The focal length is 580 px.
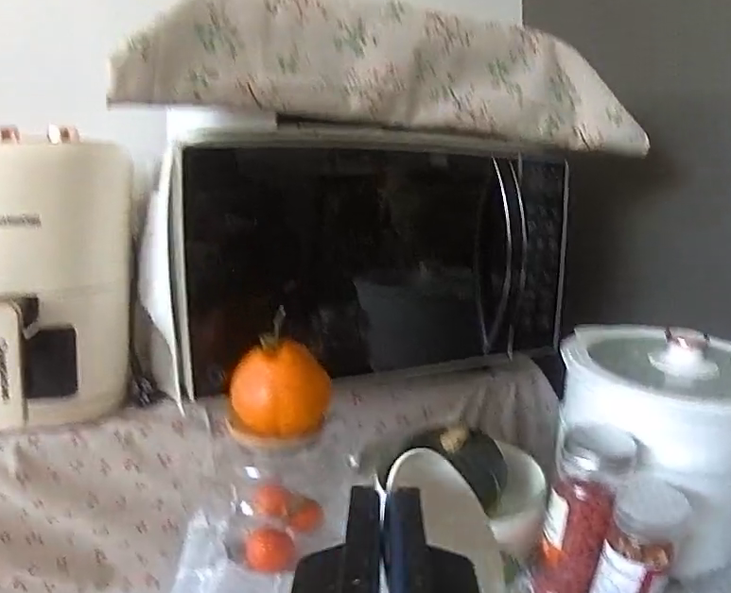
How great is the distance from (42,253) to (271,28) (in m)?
0.291

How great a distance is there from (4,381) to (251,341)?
235mm

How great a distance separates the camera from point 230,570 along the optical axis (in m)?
0.447

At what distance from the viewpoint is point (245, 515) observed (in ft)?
1.456

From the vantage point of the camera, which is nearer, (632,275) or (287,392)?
(287,392)

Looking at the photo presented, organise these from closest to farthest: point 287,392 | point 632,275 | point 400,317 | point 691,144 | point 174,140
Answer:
point 287,392 → point 174,140 → point 400,317 → point 691,144 → point 632,275

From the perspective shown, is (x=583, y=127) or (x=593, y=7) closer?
(x=583, y=127)

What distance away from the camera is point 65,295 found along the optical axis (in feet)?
1.664

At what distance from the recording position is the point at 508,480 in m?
0.490

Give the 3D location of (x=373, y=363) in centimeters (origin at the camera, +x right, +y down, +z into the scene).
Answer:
(0.8, 7.0, 61.0)

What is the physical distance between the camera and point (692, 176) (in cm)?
67.6

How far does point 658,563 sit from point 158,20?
1.827 feet

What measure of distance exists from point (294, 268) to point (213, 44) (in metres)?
0.220

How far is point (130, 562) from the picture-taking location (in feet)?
1.785

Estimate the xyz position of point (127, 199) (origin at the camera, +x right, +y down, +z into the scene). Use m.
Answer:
(-0.252, -0.107, 0.578)

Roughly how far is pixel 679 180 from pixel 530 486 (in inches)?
19.17

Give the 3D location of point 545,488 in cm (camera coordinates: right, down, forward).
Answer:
(15.2, 16.0, 45.5)

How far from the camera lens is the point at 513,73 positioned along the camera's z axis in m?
0.582

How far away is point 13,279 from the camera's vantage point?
0.473 metres

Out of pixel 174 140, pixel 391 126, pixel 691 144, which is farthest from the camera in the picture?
pixel 691 144

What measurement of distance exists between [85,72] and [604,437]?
76.2 cm

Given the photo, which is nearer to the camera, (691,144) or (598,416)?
(598,416)

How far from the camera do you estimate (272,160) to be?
51.2cm
